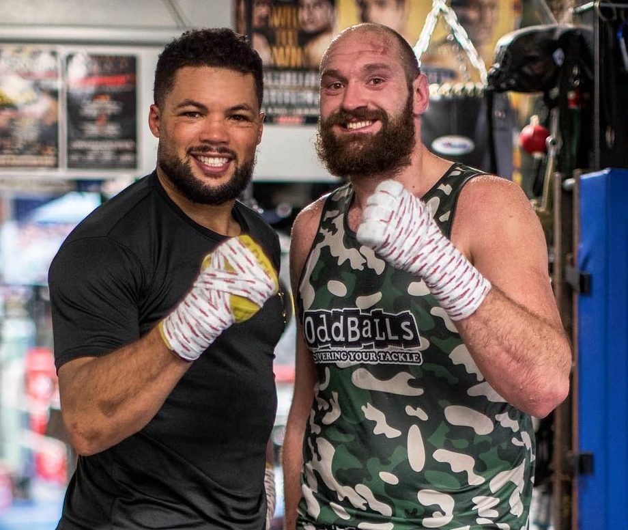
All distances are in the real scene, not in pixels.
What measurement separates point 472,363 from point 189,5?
3.00 m

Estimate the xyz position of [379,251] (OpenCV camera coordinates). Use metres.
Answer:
(0.11, -0.02, 1.42)

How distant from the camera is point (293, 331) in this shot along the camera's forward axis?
444cm

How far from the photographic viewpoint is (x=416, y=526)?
171 centimetres

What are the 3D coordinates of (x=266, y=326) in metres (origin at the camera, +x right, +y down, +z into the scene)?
(-0.10, 0.13, 1.89)

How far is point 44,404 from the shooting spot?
4.39 meters

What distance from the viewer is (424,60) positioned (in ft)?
14.2

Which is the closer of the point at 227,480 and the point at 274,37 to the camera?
the point at 227,480

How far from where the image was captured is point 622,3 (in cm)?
293

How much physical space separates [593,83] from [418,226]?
1933mm

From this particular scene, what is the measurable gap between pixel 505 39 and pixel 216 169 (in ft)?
5.83

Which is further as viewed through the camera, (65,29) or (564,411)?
(65,29)

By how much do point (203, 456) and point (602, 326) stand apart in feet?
5.27

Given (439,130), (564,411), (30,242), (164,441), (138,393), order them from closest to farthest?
(138,393), (164,441), (564,411), (439,130), (30,242)

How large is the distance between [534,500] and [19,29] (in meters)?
3.35

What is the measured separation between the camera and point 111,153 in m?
4.30

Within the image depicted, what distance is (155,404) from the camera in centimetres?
144

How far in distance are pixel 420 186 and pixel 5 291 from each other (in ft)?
9.95

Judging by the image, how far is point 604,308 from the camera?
2850 mm

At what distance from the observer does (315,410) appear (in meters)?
1.92

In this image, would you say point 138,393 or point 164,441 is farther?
point 164,441

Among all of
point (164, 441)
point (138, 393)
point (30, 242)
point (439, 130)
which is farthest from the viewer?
point (30, 242)

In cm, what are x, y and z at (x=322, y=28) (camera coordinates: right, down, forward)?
(4, -117, 428)
